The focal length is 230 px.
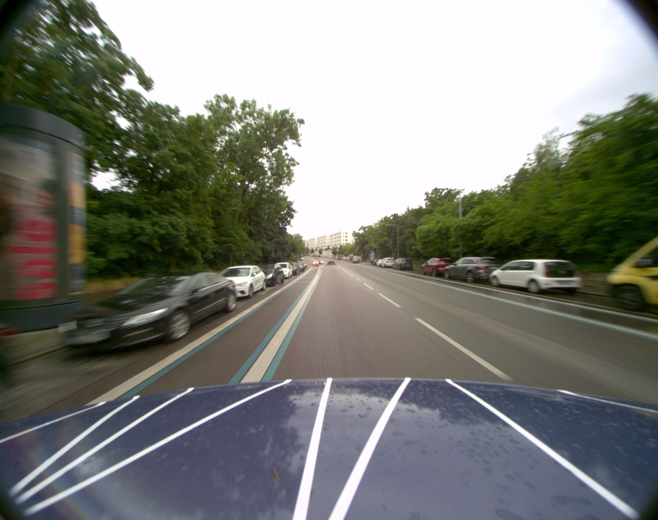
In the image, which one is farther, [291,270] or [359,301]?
[291,270]

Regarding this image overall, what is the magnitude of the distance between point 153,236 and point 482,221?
2278 cm

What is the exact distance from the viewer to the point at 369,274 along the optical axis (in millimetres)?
24278

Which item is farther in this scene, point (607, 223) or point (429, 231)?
point (429, 231)

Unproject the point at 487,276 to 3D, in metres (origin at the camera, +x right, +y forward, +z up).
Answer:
(9.31, 13.71, -0.79)

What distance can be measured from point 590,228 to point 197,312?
1673 centimetres

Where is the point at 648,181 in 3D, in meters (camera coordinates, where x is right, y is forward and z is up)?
(13.08, 9.51, 3.32)

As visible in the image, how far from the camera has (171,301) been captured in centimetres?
496

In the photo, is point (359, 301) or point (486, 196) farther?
point (486, 196)

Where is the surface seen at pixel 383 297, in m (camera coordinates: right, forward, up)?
(2.24, 9.80, -1.50)

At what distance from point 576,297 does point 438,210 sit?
2449cm

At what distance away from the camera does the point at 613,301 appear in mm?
6852

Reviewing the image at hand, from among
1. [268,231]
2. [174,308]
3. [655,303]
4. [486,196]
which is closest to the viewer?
[174,308]

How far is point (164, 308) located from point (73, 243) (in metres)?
3.39

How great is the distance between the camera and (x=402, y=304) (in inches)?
325

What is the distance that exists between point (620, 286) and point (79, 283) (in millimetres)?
14782

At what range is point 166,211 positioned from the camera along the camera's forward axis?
14003 mm

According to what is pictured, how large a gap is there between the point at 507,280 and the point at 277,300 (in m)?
11.3

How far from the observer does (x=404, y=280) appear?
17445 millimetres

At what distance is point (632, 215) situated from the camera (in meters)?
9.00

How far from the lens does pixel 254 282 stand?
10803mm

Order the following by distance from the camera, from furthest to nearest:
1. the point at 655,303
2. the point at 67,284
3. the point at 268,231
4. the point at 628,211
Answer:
the point at 268,231, the point at 628,211, the point at 655,303, the point at 67,284

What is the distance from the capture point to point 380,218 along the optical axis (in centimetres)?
5774
